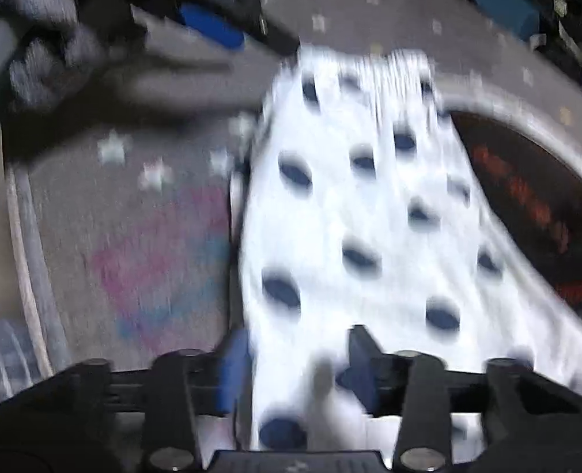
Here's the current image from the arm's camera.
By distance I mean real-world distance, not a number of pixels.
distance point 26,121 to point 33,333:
176 millimetres
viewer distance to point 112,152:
266 millimetres
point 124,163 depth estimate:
262 millimetres
